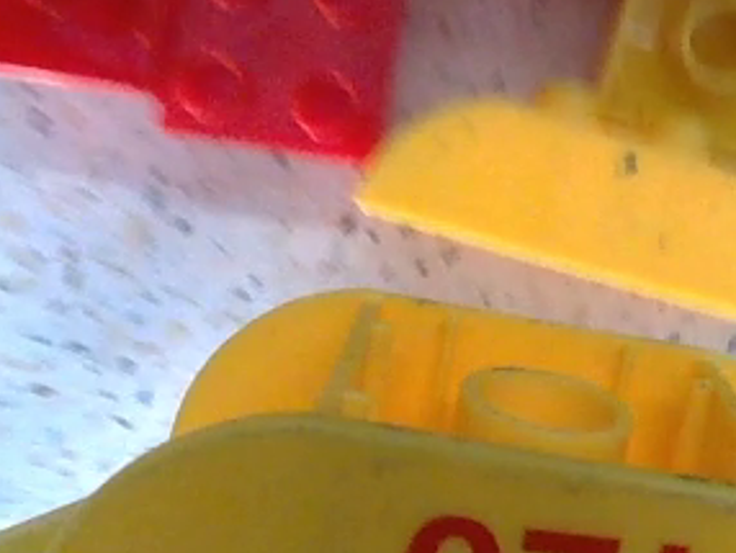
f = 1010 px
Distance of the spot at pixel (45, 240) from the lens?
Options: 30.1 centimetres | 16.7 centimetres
16.7 centimetres
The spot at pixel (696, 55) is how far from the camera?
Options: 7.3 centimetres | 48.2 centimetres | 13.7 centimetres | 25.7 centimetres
13.7 centimetres
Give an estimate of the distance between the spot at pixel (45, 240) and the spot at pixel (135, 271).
1.5 centimetres
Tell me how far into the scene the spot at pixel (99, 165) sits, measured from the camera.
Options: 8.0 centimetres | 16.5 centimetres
16.5 centimetres
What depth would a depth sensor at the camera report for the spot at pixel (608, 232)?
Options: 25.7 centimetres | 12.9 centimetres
12.9 centimetres
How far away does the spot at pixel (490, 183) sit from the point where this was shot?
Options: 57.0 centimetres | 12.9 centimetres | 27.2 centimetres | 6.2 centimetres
12.9 centimetres
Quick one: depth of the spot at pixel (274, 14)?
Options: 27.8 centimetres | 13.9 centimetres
13.9 centimetres
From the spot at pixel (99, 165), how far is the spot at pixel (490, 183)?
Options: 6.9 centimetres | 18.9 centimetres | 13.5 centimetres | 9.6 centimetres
6.9 centimetres
